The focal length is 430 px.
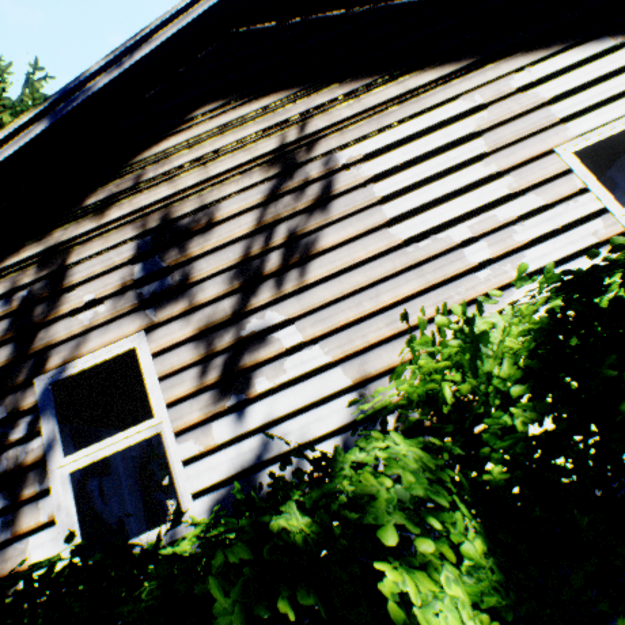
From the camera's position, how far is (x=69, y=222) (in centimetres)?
413

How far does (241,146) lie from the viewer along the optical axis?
4257mm

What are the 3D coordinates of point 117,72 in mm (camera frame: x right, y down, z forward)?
(-1971, -2428, 4017)

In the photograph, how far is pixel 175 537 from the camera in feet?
10.6

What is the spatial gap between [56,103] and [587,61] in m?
5.20

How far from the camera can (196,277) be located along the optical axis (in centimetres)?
385

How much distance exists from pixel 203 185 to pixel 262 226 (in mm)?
797

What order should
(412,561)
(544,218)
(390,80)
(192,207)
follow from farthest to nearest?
(390,80)
(192,207)
(544,218)
(412,561)

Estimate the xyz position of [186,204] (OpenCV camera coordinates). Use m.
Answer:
(-1.24, -1.07, 4.09)

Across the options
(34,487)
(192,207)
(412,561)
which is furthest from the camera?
(192,207)

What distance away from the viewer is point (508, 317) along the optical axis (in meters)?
1.85

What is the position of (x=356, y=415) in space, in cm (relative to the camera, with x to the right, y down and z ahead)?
(32, 76, 342)

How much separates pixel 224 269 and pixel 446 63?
3111 millimetres

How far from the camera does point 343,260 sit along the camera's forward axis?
3803 millimetres

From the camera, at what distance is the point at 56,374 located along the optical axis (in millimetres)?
3648

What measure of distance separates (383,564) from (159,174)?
4030 mm

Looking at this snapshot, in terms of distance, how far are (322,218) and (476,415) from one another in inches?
91.1

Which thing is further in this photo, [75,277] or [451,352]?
[75,277]

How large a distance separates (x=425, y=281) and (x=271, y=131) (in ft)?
7.15

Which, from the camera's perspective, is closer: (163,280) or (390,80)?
(163,280)

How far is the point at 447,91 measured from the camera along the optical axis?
4269mm

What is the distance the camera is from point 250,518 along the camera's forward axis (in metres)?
1.62

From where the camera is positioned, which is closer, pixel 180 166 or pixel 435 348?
pixel 435 348
